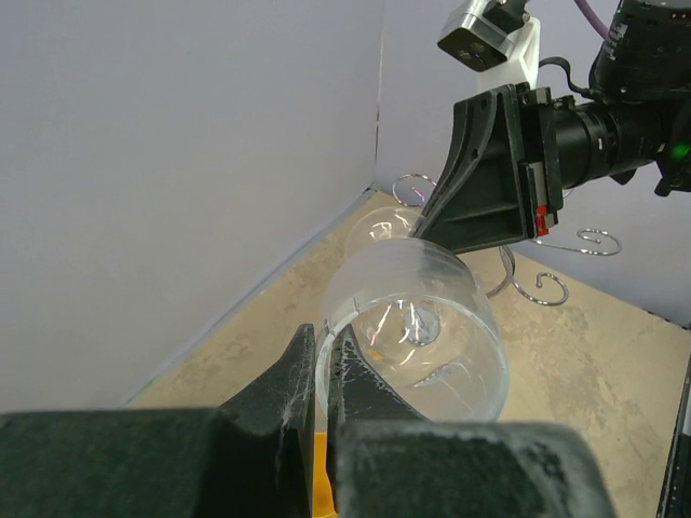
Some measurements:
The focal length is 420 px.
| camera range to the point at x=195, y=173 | 61.0 cm |
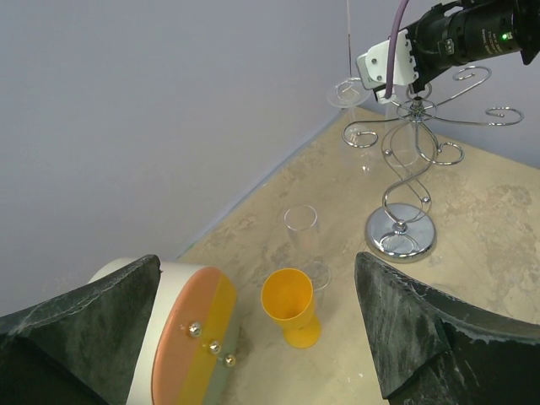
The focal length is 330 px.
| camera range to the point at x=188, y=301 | 45.7 cm |
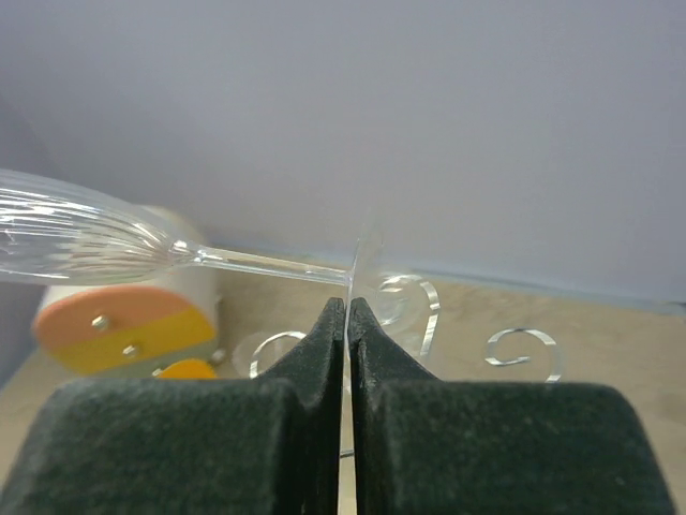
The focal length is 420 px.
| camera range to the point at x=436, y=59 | 48.5 cm |
